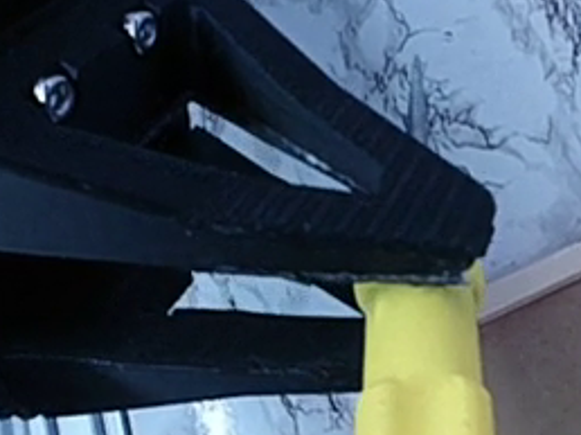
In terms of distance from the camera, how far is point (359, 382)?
0.115m

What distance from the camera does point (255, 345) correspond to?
12.0cm

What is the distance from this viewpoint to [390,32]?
453 millimetres

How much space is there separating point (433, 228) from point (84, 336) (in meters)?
0.063

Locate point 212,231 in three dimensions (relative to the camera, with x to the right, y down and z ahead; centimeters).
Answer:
(-1.0, 0.2, 9.9)

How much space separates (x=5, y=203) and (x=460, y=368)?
6.3cm

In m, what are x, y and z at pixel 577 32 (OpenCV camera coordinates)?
(0.163, -0.105, 0.414)

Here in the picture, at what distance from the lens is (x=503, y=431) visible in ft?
1.048

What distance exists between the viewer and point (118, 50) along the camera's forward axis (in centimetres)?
11.9

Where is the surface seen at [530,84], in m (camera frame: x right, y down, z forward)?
(0.131, -0.072, 0.407)

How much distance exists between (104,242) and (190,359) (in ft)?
0.088

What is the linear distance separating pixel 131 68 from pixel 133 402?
2.18 inches

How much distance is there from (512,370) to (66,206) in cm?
27.3

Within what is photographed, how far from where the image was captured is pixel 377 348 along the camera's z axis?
0.097 metres

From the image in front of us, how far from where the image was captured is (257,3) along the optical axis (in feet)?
1.632

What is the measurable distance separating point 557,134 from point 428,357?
1.075 ft

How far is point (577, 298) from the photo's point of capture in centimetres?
33.6

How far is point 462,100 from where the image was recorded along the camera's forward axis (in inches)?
16.37
